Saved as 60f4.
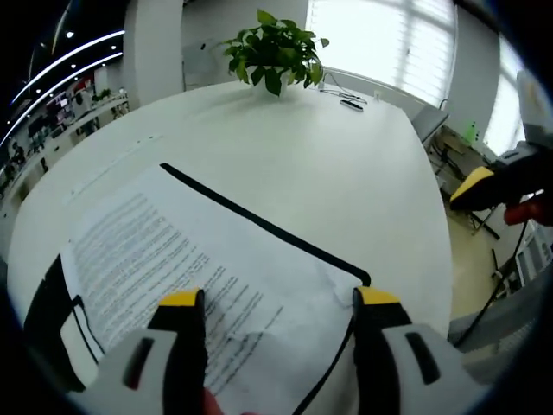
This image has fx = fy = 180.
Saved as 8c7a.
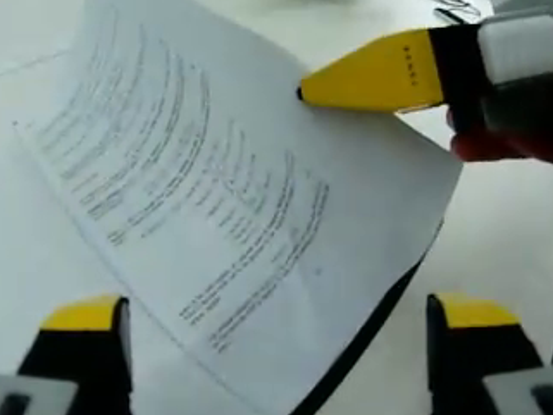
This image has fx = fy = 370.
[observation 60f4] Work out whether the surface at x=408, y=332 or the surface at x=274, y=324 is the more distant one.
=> the surface at x=274, y=324
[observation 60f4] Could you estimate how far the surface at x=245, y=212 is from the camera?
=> 18.8 cm
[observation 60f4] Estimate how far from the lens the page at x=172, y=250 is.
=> 13.9 cm
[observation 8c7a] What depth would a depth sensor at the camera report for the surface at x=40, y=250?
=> 18.5 cm
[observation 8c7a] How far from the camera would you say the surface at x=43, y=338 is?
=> 7.8 cm
